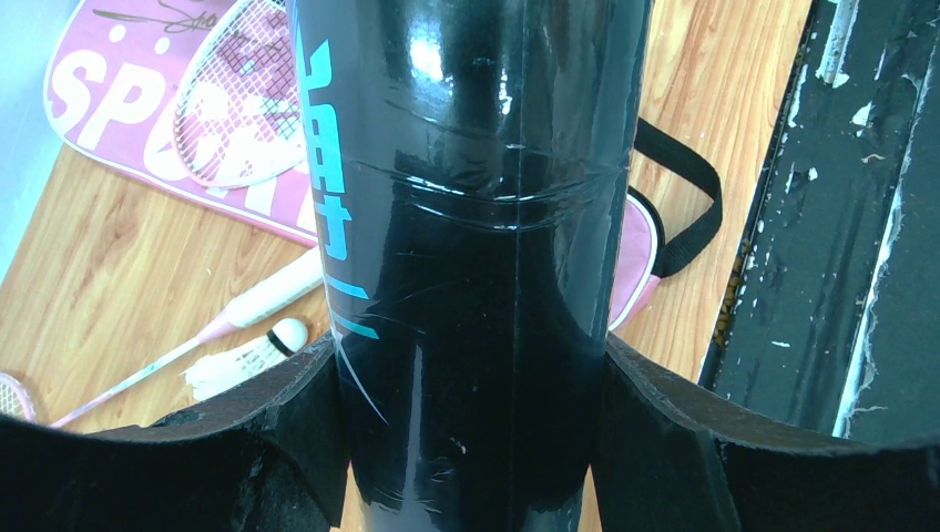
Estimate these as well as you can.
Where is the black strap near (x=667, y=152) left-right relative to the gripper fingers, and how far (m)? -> 0.12 m right
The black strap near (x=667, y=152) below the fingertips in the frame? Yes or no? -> no
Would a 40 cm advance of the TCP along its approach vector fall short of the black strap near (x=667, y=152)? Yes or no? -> no
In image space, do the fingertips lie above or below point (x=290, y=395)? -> above
